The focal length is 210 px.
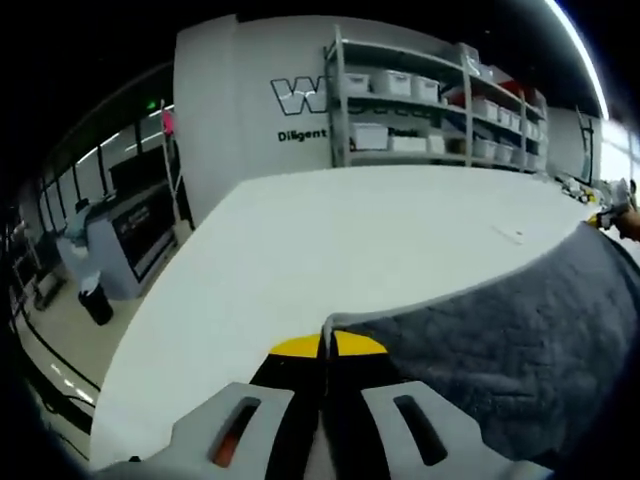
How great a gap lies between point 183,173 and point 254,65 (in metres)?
1.398

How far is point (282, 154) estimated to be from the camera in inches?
84.39

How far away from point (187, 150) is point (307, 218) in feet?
7.040

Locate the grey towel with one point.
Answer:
[500,340]

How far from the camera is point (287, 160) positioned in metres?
2.185

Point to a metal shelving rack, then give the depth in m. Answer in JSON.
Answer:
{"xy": [440, 105], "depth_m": 1.536}

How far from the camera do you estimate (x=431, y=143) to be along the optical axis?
202.7 cm

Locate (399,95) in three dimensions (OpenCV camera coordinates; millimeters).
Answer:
(675, -1282, 1496)

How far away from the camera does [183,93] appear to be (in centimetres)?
142.4

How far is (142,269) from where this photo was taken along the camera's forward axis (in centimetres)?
124.7

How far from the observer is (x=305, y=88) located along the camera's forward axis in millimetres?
1876

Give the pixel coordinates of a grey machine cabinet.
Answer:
(135, 235)

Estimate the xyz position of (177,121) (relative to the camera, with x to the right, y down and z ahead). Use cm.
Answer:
(-150.0, -120.5, 154.3)

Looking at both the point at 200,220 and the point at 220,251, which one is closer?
the point at 220,251

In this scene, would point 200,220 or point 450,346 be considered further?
point 200,220

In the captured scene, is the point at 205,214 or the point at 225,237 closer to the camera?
the point at 225,237

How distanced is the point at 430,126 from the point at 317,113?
149.5 centimetres

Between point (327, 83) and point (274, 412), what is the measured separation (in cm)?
253.6

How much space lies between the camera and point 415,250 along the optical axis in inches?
8.34

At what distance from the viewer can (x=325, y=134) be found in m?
2.141

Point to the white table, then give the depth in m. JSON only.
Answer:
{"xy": [330, 235], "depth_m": 0.260}

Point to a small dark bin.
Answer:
[95,303]
